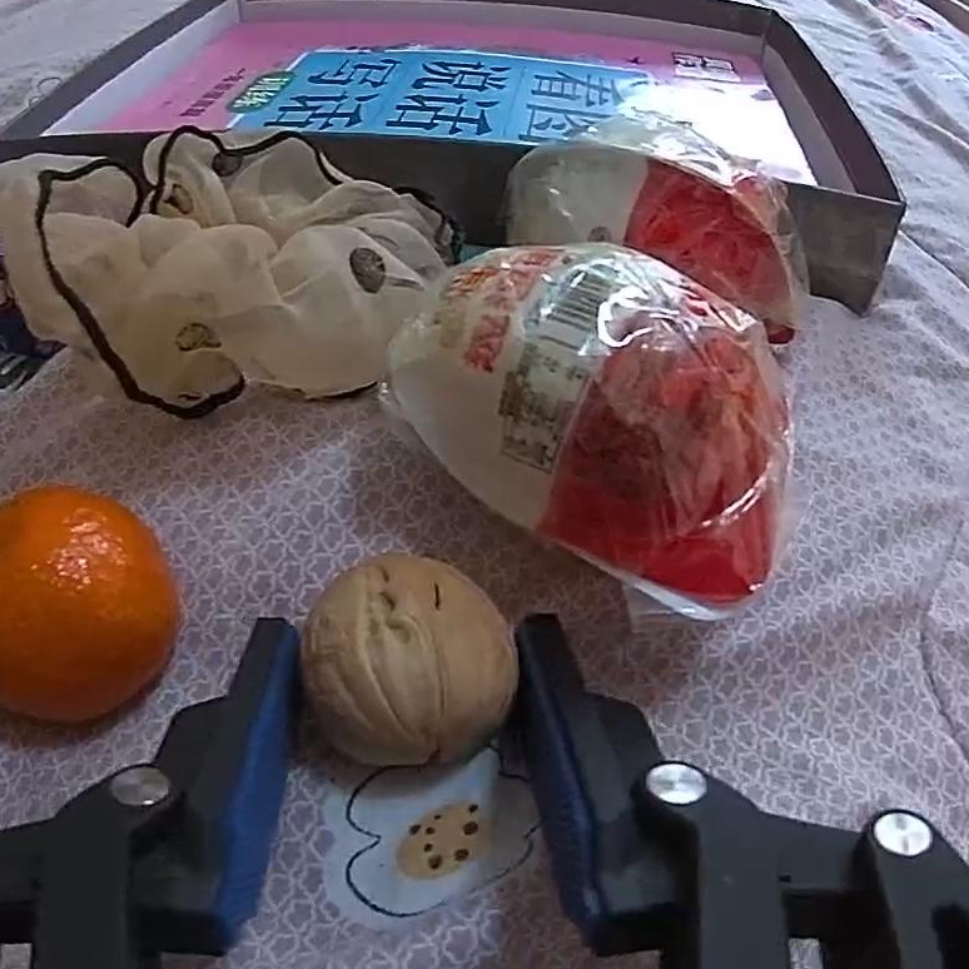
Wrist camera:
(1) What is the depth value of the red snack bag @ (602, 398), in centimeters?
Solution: 10.5 centimeters.
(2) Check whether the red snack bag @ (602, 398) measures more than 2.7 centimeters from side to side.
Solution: Yes.
